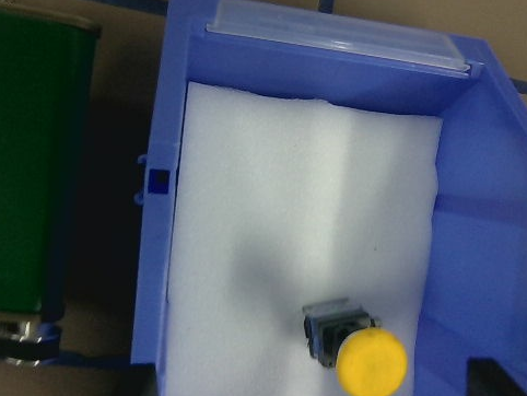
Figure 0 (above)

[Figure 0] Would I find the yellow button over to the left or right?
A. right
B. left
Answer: A
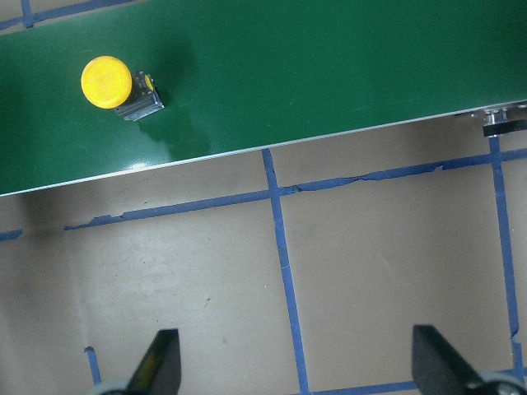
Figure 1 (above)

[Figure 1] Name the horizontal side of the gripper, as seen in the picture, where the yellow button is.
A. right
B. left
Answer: B
